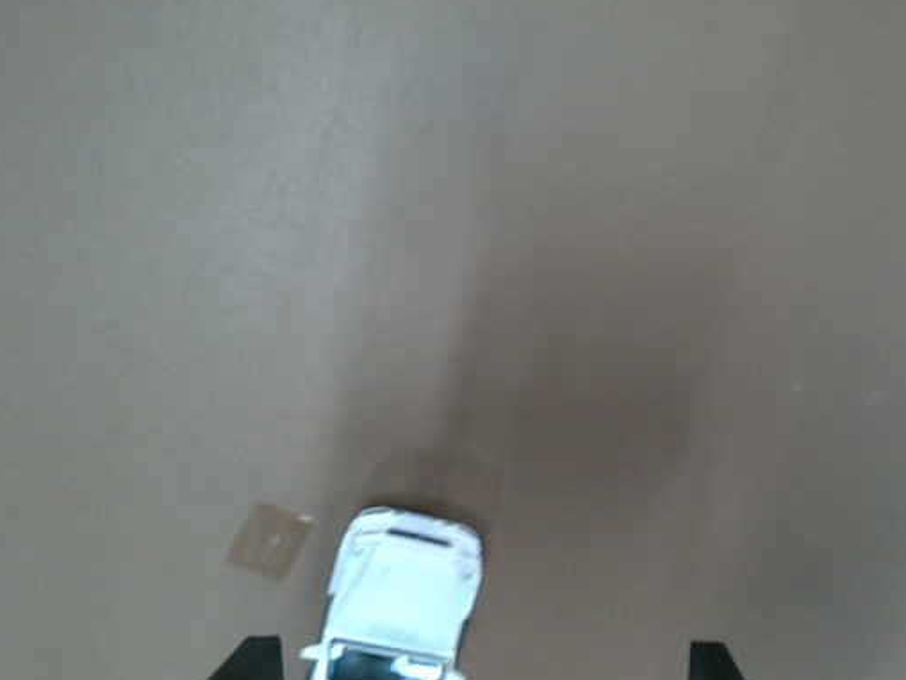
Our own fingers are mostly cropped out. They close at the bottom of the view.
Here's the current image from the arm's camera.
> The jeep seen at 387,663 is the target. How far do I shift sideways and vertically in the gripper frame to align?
39 millimeters left, then 34 millimeters down.
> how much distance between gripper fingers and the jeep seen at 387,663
83 millimeters.
